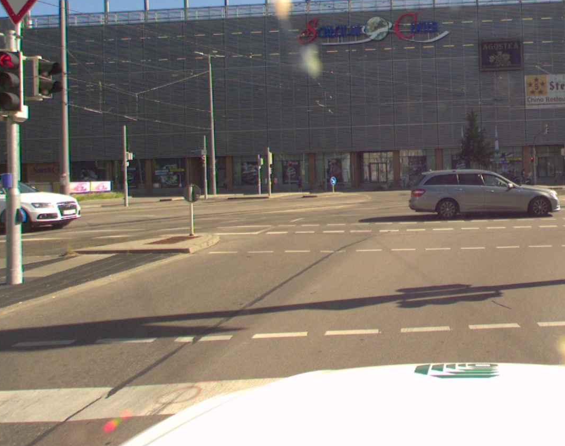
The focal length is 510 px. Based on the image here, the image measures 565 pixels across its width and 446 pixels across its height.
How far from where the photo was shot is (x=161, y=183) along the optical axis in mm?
73443

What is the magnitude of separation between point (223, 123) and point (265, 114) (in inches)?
214

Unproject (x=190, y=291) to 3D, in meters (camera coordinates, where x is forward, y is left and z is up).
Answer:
(7.49, 1.07, -0.85)

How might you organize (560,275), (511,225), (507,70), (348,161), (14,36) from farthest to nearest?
(348,161) > (507,70) > (511,225) > (14,36) > (560,275)

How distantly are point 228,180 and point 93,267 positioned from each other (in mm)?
60761

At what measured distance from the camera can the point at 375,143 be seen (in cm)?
6229

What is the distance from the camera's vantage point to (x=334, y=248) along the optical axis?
1063 cm

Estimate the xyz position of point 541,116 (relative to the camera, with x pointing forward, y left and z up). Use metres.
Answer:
(54.65, -30.24, 12.30)

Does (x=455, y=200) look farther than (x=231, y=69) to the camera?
No

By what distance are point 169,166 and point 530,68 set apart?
4719 cm

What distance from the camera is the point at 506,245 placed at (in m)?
9.68

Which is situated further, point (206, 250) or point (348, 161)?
point (348, 161)

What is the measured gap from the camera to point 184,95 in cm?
7081

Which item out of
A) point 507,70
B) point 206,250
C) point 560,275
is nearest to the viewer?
point 560,275

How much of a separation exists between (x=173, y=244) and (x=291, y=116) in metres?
56.4

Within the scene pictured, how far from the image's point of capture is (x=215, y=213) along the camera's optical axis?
2346 centimetres

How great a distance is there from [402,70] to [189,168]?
2979 cm

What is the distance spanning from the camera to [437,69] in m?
58.7

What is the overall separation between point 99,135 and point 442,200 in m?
66.8

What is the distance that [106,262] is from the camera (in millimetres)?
10352

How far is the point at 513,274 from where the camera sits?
6.92 metres

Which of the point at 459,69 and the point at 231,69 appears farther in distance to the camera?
the point at 231,69

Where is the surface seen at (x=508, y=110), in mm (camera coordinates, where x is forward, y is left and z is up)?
(55889, -26445, 12975)
